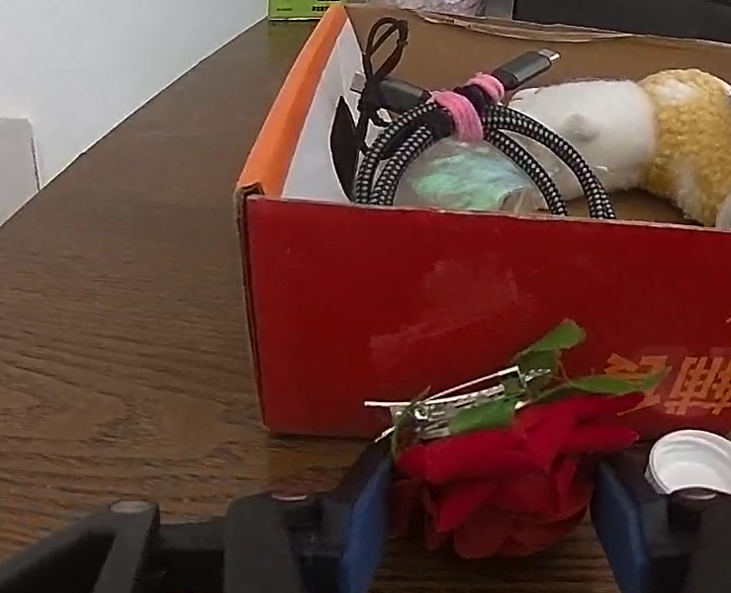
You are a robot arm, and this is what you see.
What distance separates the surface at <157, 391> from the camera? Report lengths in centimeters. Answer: Depth: 21.7 cm.
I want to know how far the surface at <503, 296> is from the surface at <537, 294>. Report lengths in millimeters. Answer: About 8 mm.
